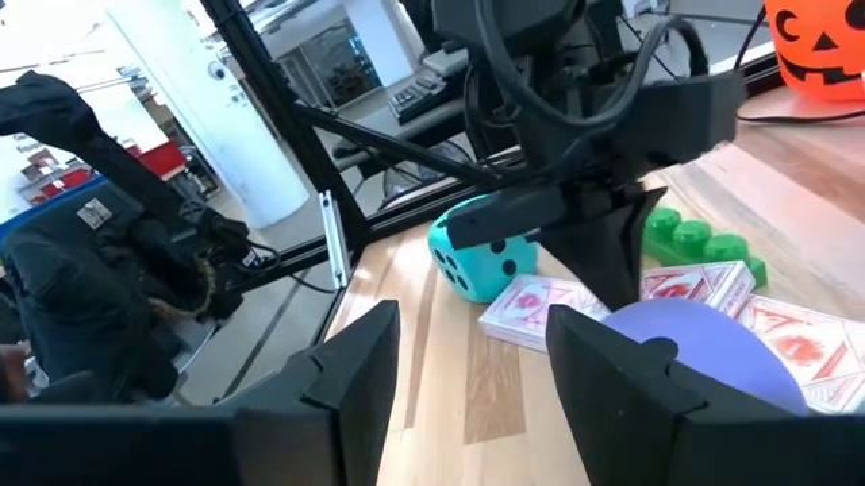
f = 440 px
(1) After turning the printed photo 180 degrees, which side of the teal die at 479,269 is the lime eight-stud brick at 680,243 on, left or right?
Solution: left
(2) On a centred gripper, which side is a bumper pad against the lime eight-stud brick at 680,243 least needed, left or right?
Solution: left
